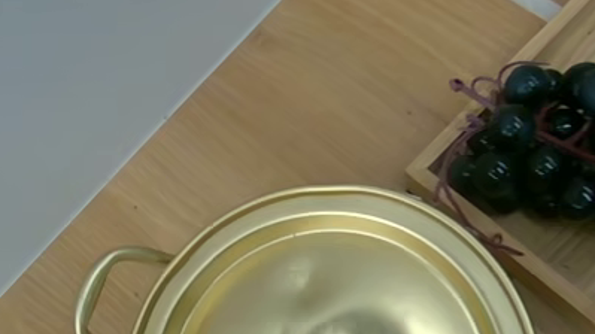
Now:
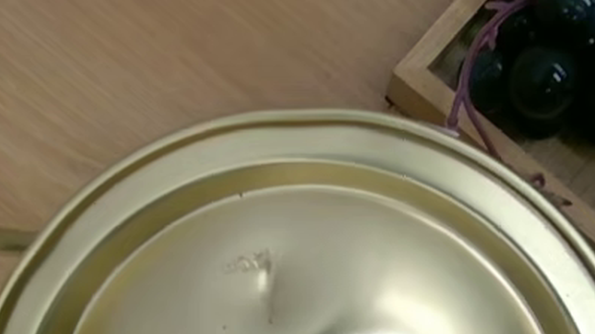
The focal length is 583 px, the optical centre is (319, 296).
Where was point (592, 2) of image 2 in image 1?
[521, 125]
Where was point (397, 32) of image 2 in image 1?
[416, 148]
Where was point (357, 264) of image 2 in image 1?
[358, 274]
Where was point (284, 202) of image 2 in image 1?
[318, 238]
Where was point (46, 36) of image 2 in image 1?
[194, 155]
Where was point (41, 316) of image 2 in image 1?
[175, 299]
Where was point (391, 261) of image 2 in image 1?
[379, 273]
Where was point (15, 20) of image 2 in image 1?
[176, 146]
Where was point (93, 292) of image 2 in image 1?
[205, 288]
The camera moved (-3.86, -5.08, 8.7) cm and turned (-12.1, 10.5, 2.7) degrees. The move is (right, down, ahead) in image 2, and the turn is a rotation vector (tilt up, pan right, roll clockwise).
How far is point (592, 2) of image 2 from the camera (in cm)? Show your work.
In image 1: (521, 125)
Lens distortion: small
Corrected for the turn = (521, 125) rotated by (12.1, -10.5, -2.7) degrees = (408, -16)
Shift in x = 408 - 592 = -184 px
Pixels from centre = 408 - 319 = 89 px
Depth = (focal length * move right - pixels from centre * move ahead) / shift = (583 * (-3.86) - 89 * 8.7) / (-184) = (-2250.38 - 774.3) / (-184) = -3024.68 / (-184) = 16.4 cm
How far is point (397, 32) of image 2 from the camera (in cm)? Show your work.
In image 1: (416, 148)
Lens distortion: small
Corrected for the turn = (416, 148) rotated by (12.1, -10.5, -2.7) degrees = (301, 8)
Shift in x = 301 - 397 = -96 px
Pixels from centre = 301 - 319 = -18 px
Depth = (focal length * move right - pixels from centre * move ahead) / shift = (583 * (-3.86) - (-18) * 8.7) / (-96) = (-2250.38 - (-156.6)) / (-96) = -2093.78 / (-96) = 21.8 cm
